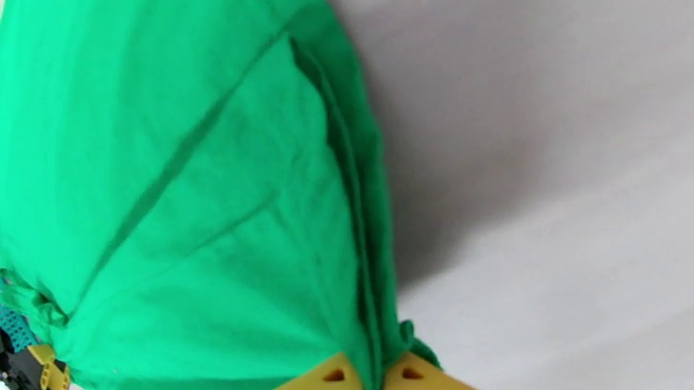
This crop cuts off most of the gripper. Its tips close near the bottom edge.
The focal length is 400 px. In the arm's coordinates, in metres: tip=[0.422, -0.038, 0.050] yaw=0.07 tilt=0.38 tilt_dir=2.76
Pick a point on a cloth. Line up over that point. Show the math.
Cloth: pixel (196, 226)
Going straight down, the gripper lands at: (426, 291)
Gap right in the image: about -0.082 m
Gap up in the image: about 0.015 m
Image right, in the arm's axes = (cos(yaw), sin(yaw)) = (cos(0.07), sin(0.07)) = (0.998, 0.070)
Image up, in the arm's axes = (-sin(yaw), cos(yaw)) = (-0.070, 0.998)
Move = gap right * image right + gap up * image up = -0.082 * (0.998, 0.070) + 0.015 * (-0.070, 0.998) = (-0.083, 0.009) m
New position = tip + move = (0.422, -0.038) + (-0.083, 0.009) = (0.339, -0.029) m
Length of the move = sqrt((-0.083)^2 + 0.009^2) = 0.083 m
Lined up before the move (within 0.02 m)? 0.083 >= 0.02, so no
